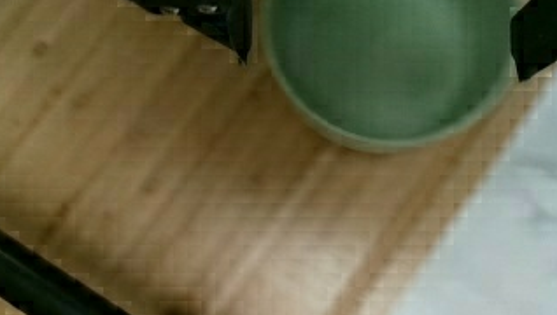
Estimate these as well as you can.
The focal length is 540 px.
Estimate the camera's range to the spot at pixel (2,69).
The camera is 303mm from the spot at pixel (2,69).

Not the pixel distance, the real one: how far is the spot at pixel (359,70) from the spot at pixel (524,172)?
About 107mm apart.

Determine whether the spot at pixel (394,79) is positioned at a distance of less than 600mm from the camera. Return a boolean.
true

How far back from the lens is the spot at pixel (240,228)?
Roughly 287mm.

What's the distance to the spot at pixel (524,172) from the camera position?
Estimated at 300mm.

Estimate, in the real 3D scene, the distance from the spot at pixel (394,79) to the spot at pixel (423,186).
Estimated: 58mm.

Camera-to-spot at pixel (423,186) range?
It's about 286mm away.

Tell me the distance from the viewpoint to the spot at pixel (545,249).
296mm or so.

